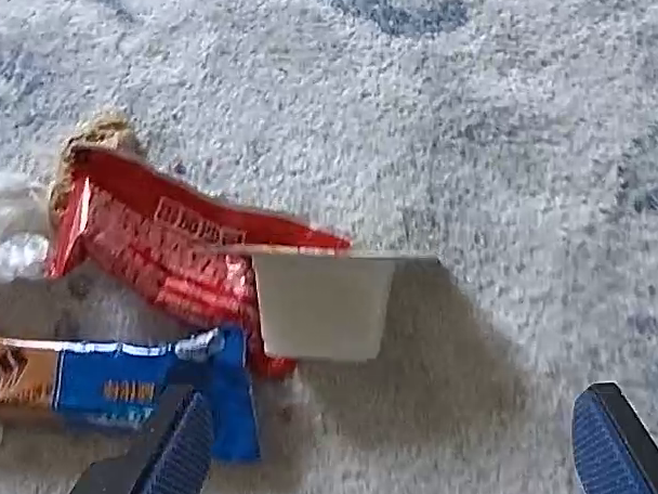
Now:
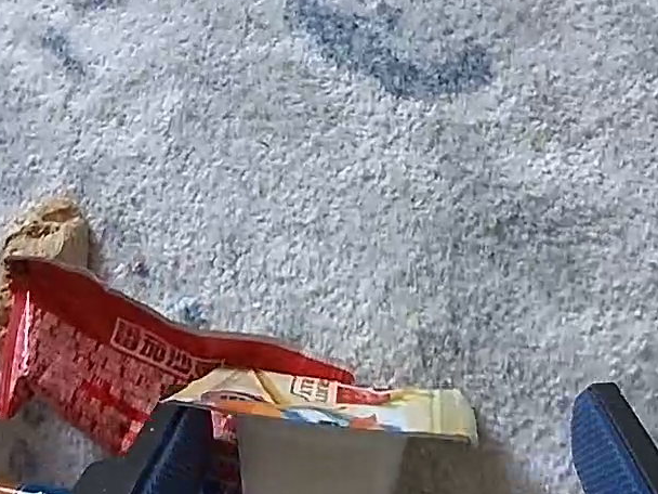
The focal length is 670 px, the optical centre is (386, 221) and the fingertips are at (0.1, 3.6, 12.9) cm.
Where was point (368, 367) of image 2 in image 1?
[361, 237]
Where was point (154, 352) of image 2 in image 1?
[189, 225]
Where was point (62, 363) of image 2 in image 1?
[113, 230]
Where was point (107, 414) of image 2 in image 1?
[147, 269]
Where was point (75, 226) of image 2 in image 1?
[125, 136]
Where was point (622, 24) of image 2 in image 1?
out of view
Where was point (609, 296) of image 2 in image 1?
[559, 184]
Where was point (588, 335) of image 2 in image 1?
[541, 213]
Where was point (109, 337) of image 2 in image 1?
[153, 213]
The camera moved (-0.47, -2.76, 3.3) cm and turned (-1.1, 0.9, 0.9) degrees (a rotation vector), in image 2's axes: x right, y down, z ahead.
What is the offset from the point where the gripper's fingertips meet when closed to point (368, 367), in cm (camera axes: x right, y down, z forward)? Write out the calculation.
Same point in image 1: (361, 237)
Lens distortion: small
Without the rotation = (361, 237) rotated by (1.1, -0.9, -0.9) degrees = (351, 225)
Parallax in y = 225 - 367 = -142 px
Pixels from centre = 225 - 221 = 4 px
Depth = (focal length * move down - pixels from centre * move ahead) / parallax = (670 * (-2.76) - 4 * 3.3) / (-142) = (-1849.2 - 13.2) / (-142) = -1862.4 / (-142) = 13.1 cm
Right of the camera = (x - centre x) * depth / focal length = (368 - 386) * 13.1 / 670 = -0.4 cm
Down from the camera = (y - centre y) * depth / focal length = (367 - 221) * 13.1 / 670 = 2.9 cm
From the fingertips = (right, down, depth) - fingertips = (-0.4, 2.9, 13.1) - (0.1, 3.6, 12.9) = (-0.5, -0.7, 0.2) cm
Would the fingertips close on that exact spot? yes
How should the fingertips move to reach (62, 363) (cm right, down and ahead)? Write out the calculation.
Same point in image 1: (113, 230)
Lens distortion: too large to triangulate
Depth by eye: about 11.7 cm
Right of the camera: about -6.3 cm
Down from the camera: about 2.8 cm
From the fingertips = (right, down, depth) - fingertips = (-6.3, 2.8, 11.7) - (0.1, 3.6, 12.9) = (-6.4, -0.8, -1.2) cm
Would the fingertips close on that exact spot? no
